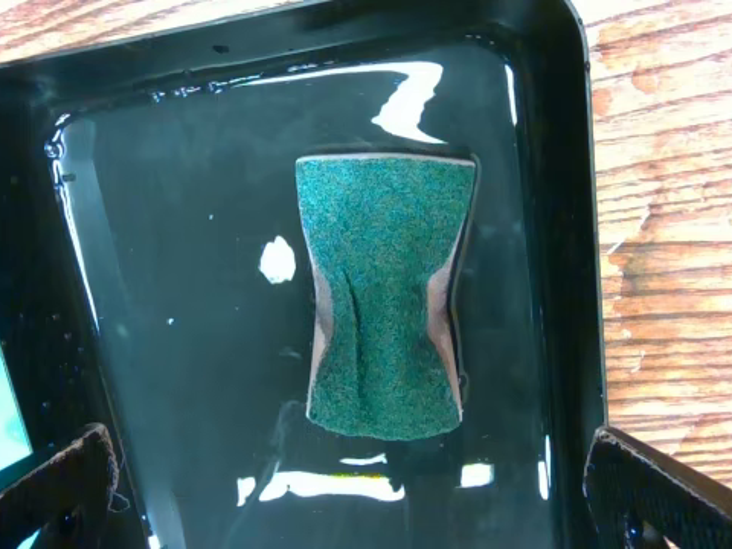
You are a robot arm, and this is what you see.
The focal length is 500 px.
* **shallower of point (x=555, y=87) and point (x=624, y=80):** point (x=555, y=87)
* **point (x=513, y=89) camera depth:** 16.6 cm
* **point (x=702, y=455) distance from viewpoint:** 19.2 cm
